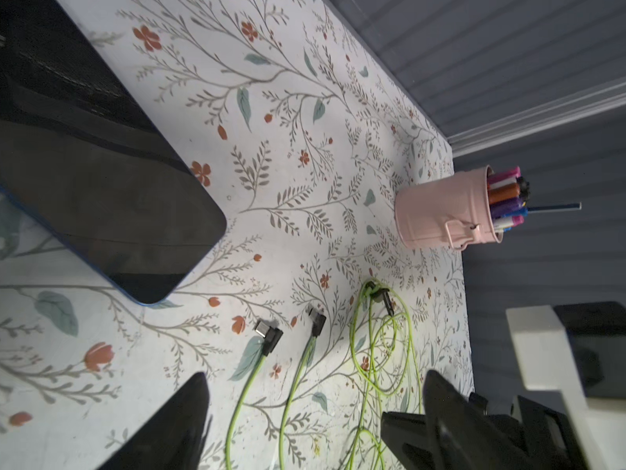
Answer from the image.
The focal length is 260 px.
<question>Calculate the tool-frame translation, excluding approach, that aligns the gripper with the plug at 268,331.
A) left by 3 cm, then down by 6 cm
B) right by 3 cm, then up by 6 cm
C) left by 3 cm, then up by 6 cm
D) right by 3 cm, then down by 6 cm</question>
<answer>A</answer>
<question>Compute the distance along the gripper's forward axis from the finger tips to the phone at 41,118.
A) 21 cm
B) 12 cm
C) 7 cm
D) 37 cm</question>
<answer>C</answer>
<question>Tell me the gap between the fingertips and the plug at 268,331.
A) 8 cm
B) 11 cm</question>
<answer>B</answer>
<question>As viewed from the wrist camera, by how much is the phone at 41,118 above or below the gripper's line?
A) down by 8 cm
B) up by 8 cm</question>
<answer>B</answer>
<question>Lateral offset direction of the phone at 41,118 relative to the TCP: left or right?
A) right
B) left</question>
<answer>B</answer>
